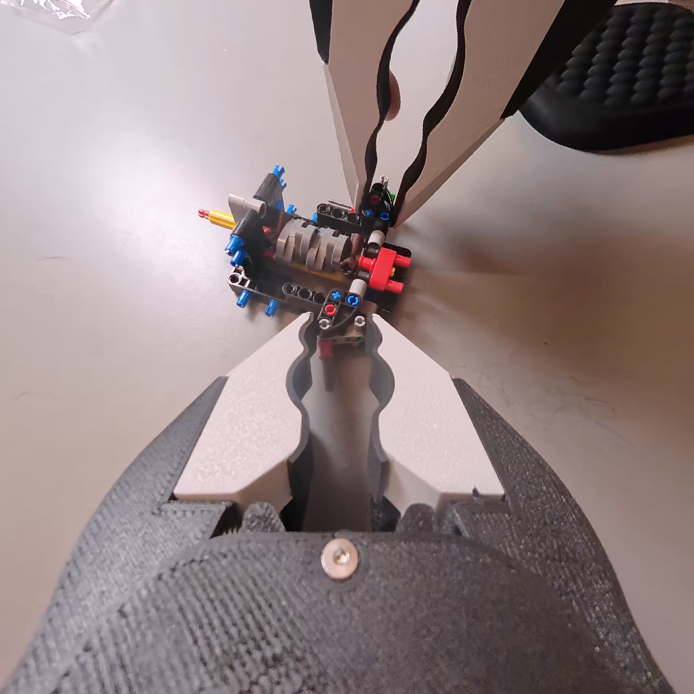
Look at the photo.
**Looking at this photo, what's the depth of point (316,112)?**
22.1 centimetres

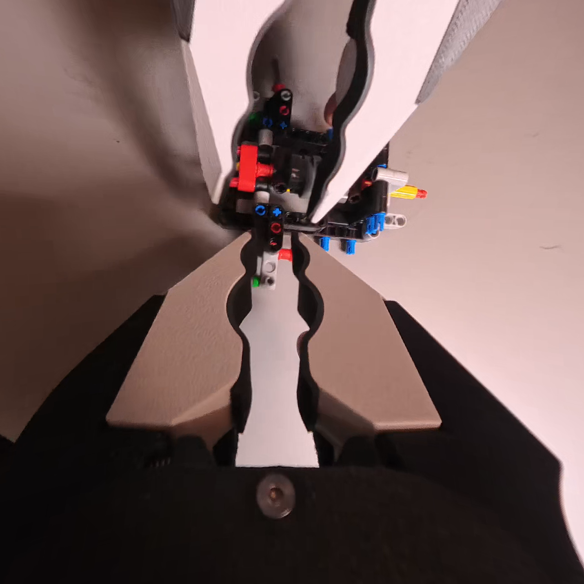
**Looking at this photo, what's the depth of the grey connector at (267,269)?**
15.9 centimetres

